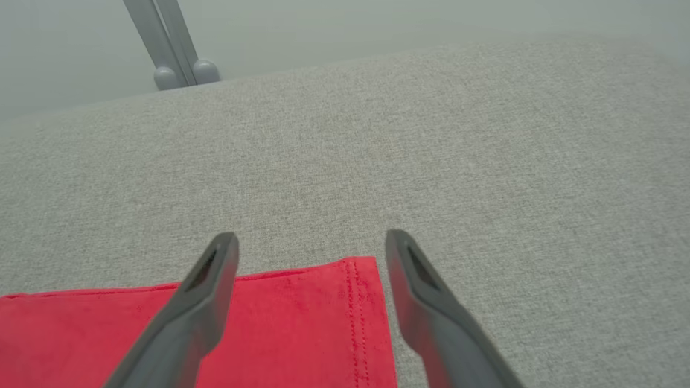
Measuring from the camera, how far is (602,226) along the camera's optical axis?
22.0 cm

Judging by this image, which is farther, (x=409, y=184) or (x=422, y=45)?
(x=422, y=45)

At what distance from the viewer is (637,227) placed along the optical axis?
220mm

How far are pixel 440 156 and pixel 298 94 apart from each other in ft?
0.429

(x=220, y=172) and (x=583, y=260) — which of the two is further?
(x=220, y=172)

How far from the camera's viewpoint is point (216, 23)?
22.07 inches

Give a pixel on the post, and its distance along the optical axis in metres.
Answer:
(155, 20), 0.537 metres

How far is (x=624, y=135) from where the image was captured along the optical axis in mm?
270

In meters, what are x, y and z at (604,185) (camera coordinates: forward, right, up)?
(0.240, 0.155, 0.005)

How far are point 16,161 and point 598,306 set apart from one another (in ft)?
1.325

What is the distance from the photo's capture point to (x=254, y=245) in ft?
0.680

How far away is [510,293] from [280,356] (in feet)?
0.389

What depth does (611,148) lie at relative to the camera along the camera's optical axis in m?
0.261

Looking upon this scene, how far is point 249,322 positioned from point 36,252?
0.150 metres

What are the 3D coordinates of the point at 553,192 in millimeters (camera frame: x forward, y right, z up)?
(235, 123, 0)

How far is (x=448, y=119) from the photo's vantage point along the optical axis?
28.1cm

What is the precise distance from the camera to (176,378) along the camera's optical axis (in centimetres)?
6.2
